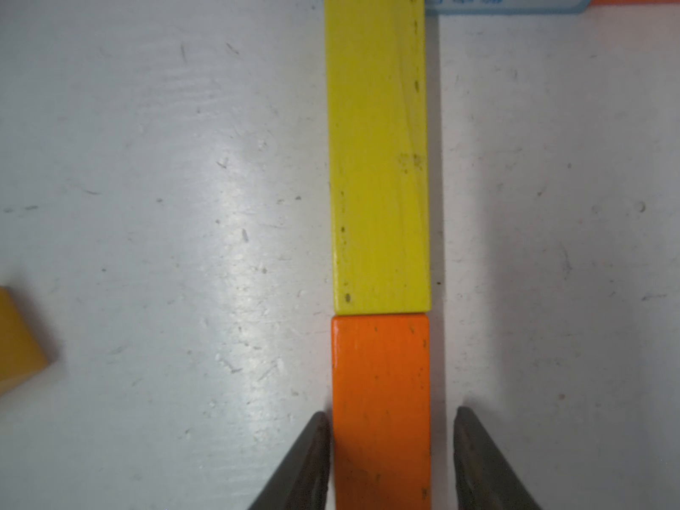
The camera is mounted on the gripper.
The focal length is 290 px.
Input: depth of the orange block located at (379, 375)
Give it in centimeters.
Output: roughly 8.2 cm
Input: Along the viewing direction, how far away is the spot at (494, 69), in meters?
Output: roughly 0.093 m
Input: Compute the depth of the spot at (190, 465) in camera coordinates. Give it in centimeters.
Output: roughly 9.7 cm
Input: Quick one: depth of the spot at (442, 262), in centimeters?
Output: roughly 9.2 cm
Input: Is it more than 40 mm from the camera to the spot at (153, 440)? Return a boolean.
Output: true
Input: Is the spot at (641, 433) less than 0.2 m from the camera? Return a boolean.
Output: true
